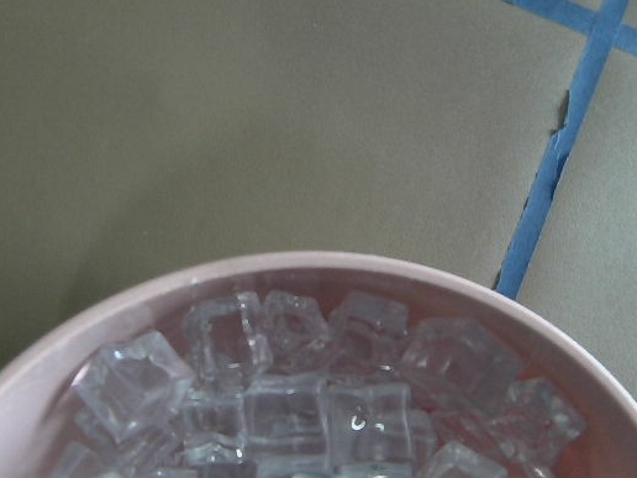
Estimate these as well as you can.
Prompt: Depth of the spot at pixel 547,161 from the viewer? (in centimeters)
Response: Approx. 23.7 cm

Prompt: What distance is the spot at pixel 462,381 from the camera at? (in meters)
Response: Approx. 0.170 m

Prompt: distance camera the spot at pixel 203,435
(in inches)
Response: Approx. 6.8 in

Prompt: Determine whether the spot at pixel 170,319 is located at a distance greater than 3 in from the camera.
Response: Yes

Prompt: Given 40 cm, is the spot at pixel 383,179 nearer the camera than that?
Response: Yes

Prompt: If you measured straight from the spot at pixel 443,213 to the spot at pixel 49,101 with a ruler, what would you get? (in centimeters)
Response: Approx. 16.2 cm

